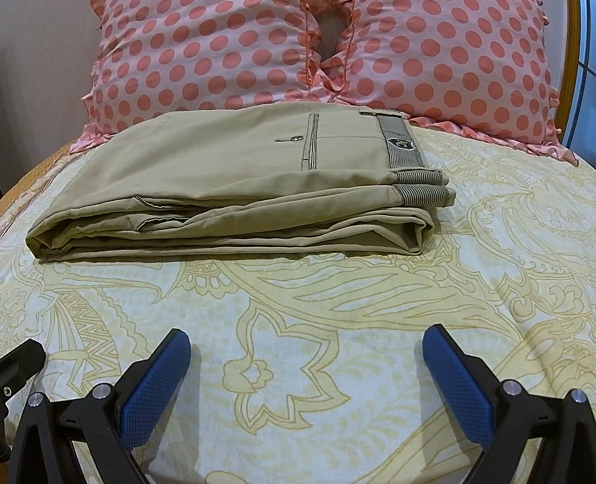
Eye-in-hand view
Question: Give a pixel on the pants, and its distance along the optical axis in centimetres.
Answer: (235, 200), 15 cm

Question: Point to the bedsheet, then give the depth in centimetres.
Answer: (353, 318), 12 cm

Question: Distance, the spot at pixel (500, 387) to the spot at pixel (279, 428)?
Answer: It comes to 8 cm.

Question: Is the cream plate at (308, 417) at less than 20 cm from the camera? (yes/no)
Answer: I can't find the cream plate in this picture.

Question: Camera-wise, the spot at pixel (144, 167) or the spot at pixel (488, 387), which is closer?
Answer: Looks like the spot at pixel (488, 387).

